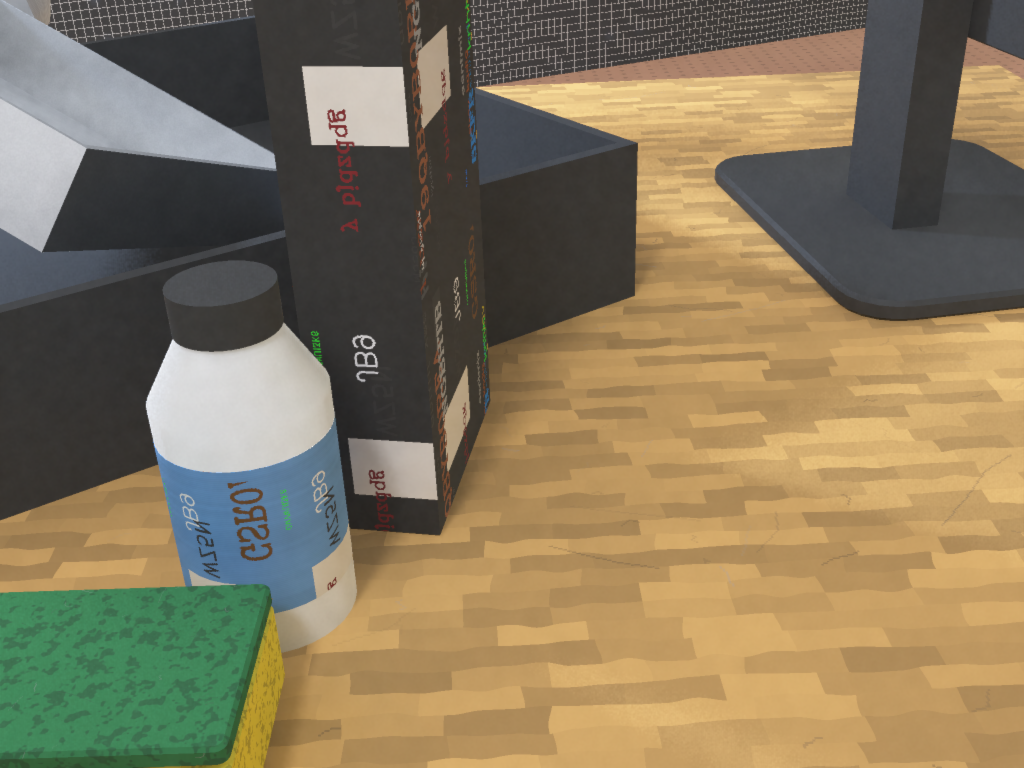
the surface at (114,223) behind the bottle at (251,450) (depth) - 5.3 in
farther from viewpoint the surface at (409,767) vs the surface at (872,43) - the surface at (872,43)
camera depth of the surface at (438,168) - 13.7 in
